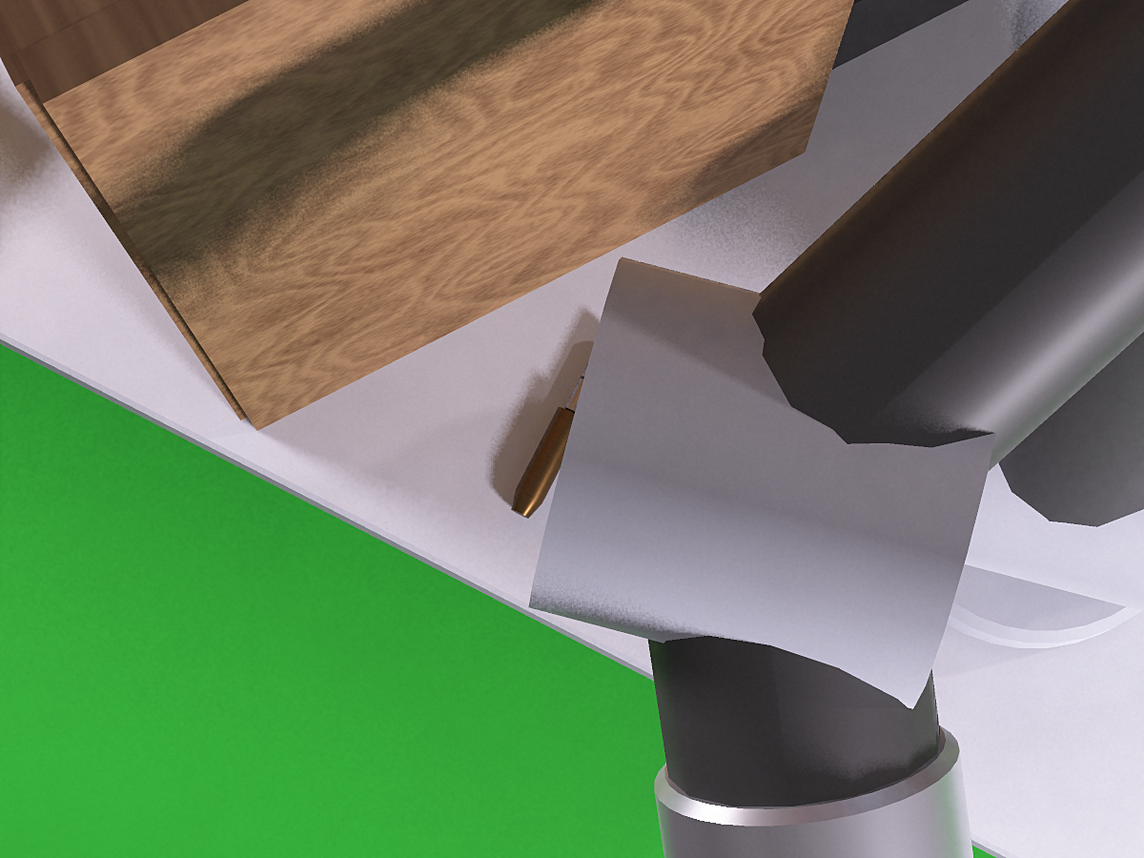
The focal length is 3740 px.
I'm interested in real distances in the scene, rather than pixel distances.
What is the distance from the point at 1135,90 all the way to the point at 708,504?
134 millimetres

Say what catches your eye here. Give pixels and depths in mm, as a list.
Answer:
- plug (546,459): 1307 mm

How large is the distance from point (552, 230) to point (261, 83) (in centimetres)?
38.2

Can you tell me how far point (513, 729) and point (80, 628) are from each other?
0.758ft

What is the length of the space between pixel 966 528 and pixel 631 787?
3.606ft

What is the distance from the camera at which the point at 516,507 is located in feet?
4.288

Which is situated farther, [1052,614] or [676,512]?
[1052,614]

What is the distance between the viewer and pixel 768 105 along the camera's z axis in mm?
1204

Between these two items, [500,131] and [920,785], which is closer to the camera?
[920,785]

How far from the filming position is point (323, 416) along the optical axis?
1.320m

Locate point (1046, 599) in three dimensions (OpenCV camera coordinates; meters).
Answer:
(0.162, 0.058, 1.277)

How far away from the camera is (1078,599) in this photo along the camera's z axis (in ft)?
4.190

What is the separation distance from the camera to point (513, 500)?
51.55 inches

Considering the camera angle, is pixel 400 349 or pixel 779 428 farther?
pixel 400 349

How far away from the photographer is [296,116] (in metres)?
0.897

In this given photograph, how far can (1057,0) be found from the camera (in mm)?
1339

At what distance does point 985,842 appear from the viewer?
130.2 centimetres

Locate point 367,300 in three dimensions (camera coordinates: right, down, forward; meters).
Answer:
(-0.065, -0.040, 1.181)
